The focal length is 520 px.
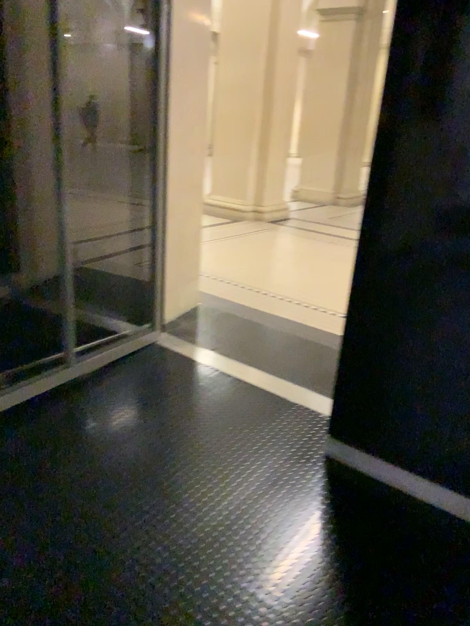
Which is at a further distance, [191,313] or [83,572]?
[191,313]

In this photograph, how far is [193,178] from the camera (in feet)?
11.4

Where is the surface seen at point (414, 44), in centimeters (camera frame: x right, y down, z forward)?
(59, -86, 170)

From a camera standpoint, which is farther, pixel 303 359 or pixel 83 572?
pixel 303 359

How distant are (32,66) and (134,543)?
1994mm

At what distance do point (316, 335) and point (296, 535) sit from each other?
181 centimetres

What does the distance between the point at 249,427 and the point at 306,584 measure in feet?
2.84

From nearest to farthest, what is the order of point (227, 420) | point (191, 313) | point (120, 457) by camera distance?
1. point (120, 457)
2. point (227, 420)
3. point (191, 313)

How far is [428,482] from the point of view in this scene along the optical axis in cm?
203

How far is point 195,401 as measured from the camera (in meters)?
2.69

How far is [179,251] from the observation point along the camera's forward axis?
356 cm

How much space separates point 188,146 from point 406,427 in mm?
2226

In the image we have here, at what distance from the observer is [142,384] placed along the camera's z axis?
2822 mm

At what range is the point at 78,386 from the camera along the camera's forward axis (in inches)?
110

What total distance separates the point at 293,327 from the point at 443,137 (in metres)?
2.06

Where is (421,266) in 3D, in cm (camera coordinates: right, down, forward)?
(67, -14, 187)

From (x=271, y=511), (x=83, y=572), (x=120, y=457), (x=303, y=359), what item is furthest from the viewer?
(x=303, y=359)

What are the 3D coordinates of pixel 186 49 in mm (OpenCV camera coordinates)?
(-286, -1531, 3098)

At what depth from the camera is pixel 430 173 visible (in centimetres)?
177

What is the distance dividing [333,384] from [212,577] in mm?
934

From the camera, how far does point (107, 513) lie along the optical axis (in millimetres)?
1945

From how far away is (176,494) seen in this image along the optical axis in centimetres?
206
